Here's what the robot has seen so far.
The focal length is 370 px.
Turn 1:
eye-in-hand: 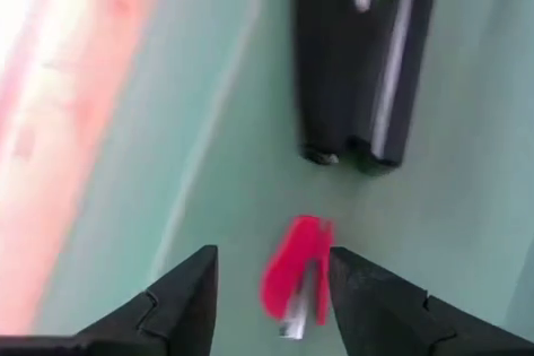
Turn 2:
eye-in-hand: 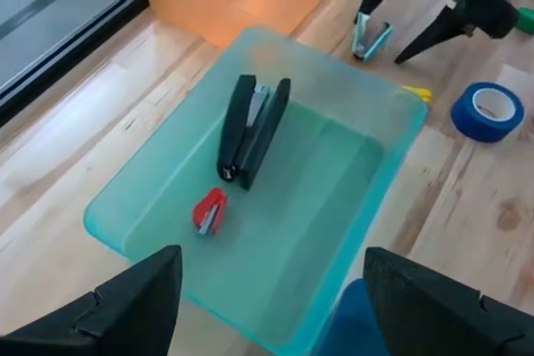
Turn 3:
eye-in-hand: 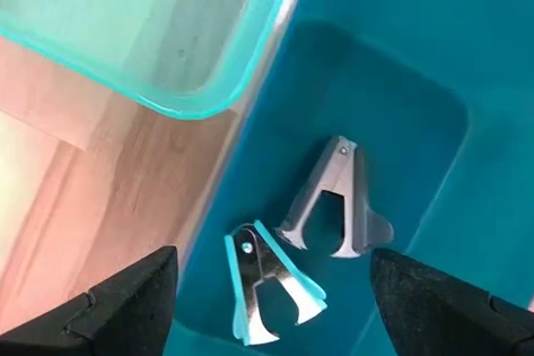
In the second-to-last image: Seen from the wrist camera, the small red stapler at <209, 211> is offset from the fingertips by 4 cm to the left.
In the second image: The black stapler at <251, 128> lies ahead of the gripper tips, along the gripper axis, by 26 cm.
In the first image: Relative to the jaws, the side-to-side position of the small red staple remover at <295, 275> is 1 cm to the right.
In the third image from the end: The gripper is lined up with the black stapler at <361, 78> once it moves 3 cm to the right and 5 cm up.
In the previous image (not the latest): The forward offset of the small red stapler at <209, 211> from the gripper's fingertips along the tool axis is 21 cm.
